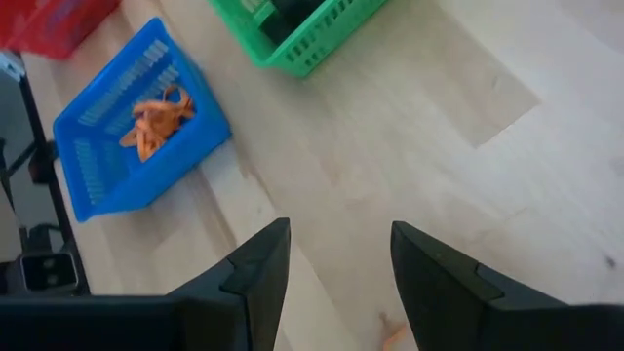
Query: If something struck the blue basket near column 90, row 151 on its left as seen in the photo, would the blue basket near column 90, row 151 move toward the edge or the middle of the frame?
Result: the middle
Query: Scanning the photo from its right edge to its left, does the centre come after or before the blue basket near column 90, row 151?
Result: before
